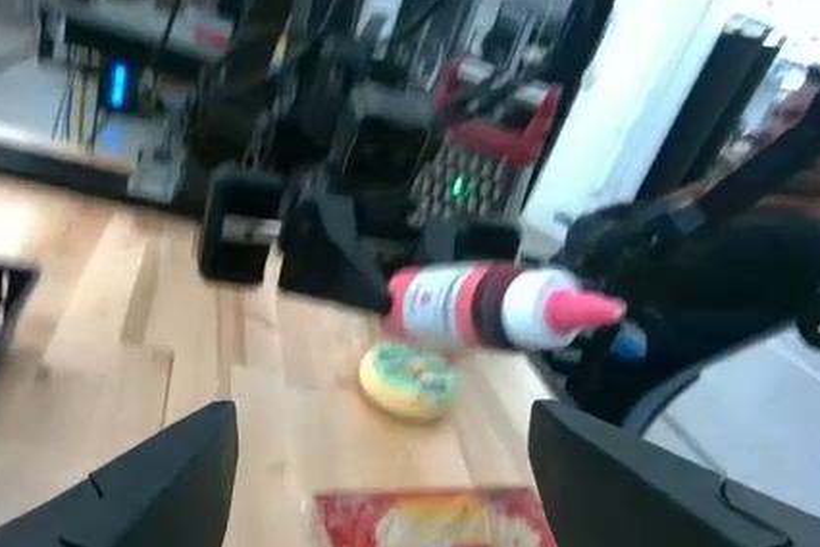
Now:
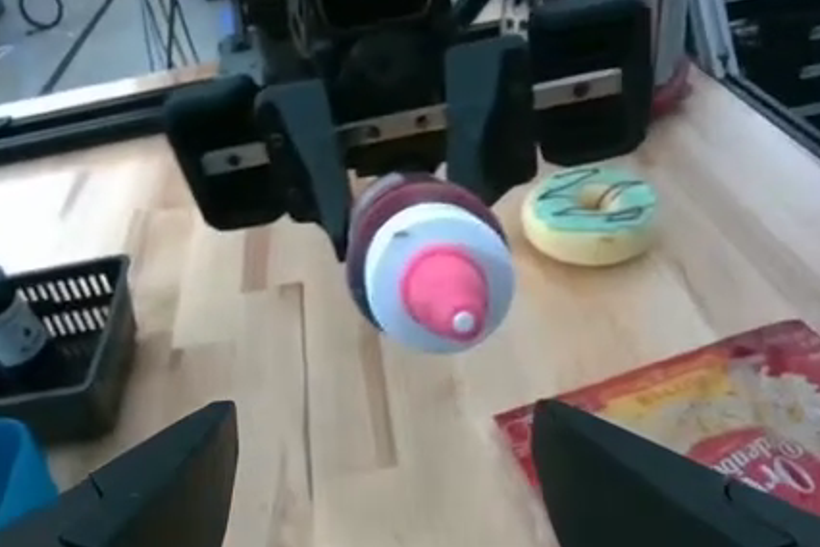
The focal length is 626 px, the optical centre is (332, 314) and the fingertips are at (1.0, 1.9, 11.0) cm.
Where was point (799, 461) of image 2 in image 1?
out of view
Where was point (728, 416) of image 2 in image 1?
[476, 534]
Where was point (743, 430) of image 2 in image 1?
[484, 545]
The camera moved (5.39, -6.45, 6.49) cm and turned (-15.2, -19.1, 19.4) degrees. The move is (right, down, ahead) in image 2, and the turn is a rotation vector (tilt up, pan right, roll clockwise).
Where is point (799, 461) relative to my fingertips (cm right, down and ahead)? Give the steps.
Match in image 1: out of view, so can't triangulate
Depth by eye ≈ 25.3 cm
Right of the camera ≈ 19.2 cm
Down from the camera ≈ 6.0 cm
Offset = (right, down, depth) − fingertips = (19.2, 6.0, 25.3) − (1.0, 1.9, 11.0) = (18.2, 4.1, 14.3) cm
Between the fingers? no
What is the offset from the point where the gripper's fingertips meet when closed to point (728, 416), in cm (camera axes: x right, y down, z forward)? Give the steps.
Match in image 1: (476, 534)
Lens distortion: small
Corrected for the turn = (476, 534) rotated by (15.2, 19.1, -19.4) degrees = (755, 278)
Disparity in y = 278 − 416 = -138 px
Pixels from centre = 278 − 314 = -36 px
Depth = (focal length × move down − pixels from centre × move ahead) ÷ disparity = (626 × (-6.45) − (-36) × 6.49) ÷ (-138) = (-4037.7 − (-233.64)) ÷ (-138) = -3804.06 ÷ (-138) = 27.6 cm
Right of the camera ≈ 17.7 cm
Down from the camera ≈ 4.6 cm
Offset = (right, down, depth) − fingertips = (17.7, 4.6, 27.6) − (1.0, 1.9, 11.0) = (16.7, 2.7, 16.6) cm
Between the fingers? no
